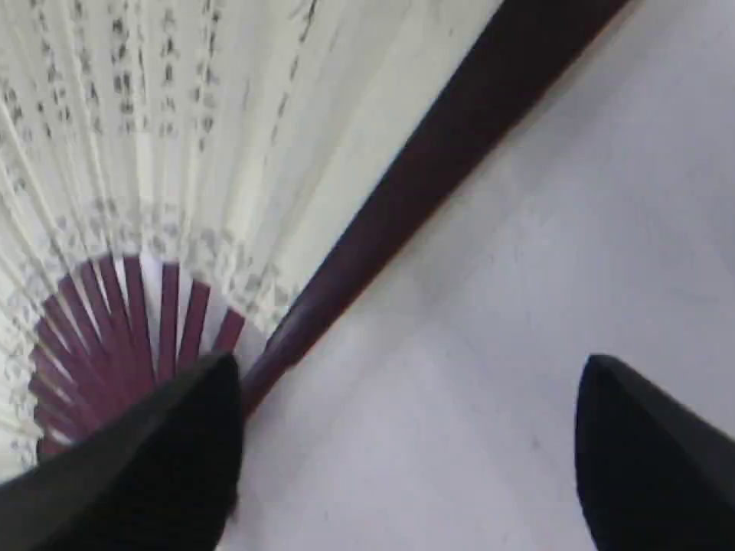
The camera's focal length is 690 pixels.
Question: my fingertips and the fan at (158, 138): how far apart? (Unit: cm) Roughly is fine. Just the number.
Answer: 18

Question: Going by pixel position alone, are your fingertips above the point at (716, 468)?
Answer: yes

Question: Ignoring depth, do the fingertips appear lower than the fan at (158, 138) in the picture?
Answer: yes

